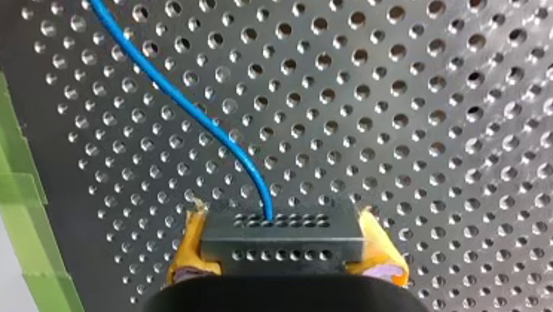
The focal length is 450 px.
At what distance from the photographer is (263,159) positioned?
0.940 feet

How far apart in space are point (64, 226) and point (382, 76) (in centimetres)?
25.1

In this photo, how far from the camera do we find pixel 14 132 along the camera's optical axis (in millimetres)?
304

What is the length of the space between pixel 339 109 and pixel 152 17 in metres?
0.120

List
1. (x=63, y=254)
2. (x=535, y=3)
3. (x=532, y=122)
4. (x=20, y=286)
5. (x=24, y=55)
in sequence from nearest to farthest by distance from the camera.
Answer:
(x=535, y=3), (x=532, y=122), (x=24, y=55), (x=63, y=254), (x=20, y=286)

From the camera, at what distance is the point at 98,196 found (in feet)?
1.040

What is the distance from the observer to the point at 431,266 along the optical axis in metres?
0.303

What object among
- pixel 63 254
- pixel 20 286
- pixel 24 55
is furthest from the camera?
pixel 20 286

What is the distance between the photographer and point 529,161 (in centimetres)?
26.4

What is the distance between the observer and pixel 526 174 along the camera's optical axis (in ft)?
0.876

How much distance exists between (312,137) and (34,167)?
0.644ft

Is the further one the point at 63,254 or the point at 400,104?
the point at 63,254

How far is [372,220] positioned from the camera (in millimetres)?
128

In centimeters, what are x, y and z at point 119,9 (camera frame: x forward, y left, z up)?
(25.9, 9.0, 8.4)

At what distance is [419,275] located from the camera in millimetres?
308

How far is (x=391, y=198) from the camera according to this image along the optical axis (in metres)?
0.286

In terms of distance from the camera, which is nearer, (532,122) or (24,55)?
(532,122)

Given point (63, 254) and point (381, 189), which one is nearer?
point (381, 189)

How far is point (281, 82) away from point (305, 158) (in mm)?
53

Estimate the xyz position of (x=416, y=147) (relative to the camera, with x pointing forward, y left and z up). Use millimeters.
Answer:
(269, -84, 5)

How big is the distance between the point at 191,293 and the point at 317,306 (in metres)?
0.023

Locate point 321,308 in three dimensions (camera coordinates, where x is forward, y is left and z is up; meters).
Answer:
(0.077, -0.008, -0.027)

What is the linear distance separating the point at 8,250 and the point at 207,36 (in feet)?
0.800
